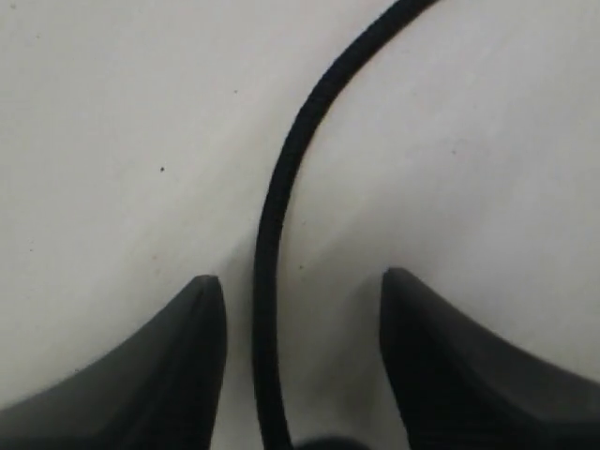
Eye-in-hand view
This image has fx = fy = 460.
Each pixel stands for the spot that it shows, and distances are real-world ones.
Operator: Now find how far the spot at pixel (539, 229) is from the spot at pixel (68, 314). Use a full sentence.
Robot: As the crow flies, the spot at pixel (68, 314) to the spot at pixel (539, 229) is 0.150 metres.
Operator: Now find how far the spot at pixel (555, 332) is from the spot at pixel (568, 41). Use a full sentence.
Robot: As the crow flies, the spot at pixel (568, 41) to the spot at pixel (555, 332) is 0.085 metres.
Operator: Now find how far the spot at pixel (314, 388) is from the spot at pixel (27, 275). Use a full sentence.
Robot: As the crow flies, the spot at pixel (27, 275) to the spot at pixel (314, 388) is 0.103 metres.
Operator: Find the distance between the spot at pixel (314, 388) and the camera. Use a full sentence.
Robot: In this image, the depth of the spot at pixel (314, 388) is roughly 0.142 metres.
